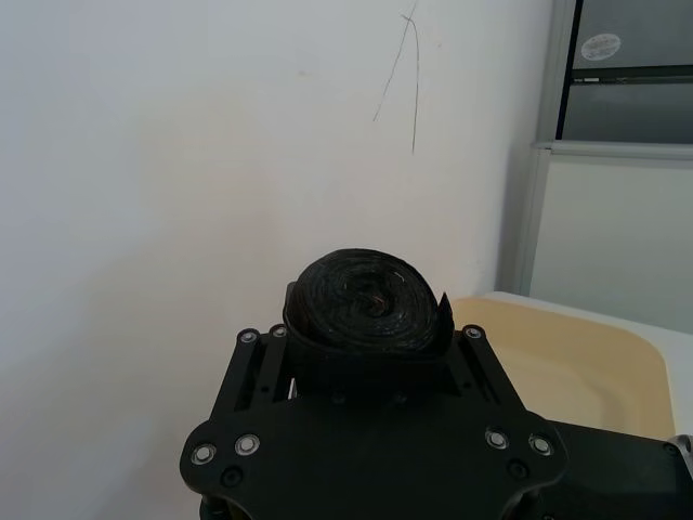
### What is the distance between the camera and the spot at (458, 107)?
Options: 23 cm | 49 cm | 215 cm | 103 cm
49 cm

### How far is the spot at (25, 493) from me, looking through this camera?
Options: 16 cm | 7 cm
16 cm

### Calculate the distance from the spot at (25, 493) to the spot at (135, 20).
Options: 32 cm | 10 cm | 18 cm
18 cm

